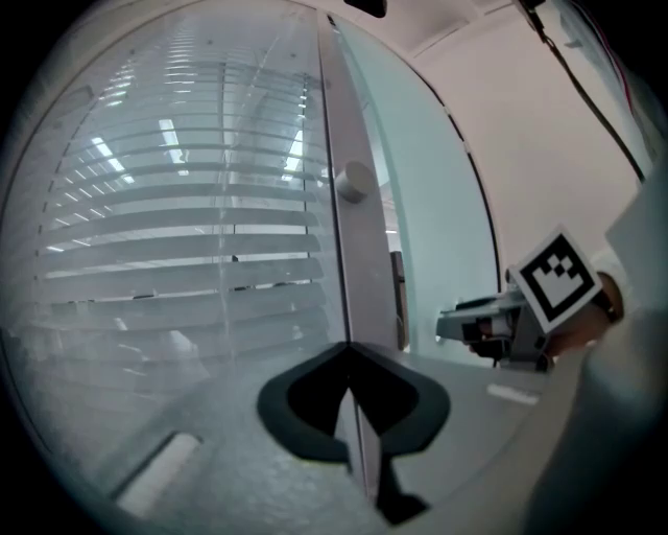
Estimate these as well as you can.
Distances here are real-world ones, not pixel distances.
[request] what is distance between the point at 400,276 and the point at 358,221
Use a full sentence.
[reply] Going straight from the point at 400,276 to the point at 358,221 covers 164.1 cm.
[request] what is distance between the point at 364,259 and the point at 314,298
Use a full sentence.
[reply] Going straight from the point at 364,259 to the point at 314,298 covers 4.8 cm.
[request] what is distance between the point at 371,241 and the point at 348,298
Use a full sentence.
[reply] Going straight from the point at 371,241 to the point at 348,298 covers 4.8 cm.
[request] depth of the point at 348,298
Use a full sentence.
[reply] The camera's distance to the point at 348,298 comes out to 11.4 cm.
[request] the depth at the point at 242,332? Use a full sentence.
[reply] Seen from the camera, the point at 242,332 lies at a depth of 9.7 cm.
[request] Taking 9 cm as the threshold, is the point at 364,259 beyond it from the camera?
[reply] yep
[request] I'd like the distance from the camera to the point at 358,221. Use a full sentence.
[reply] The depth at the point at 358,221 is 12.0 cm.
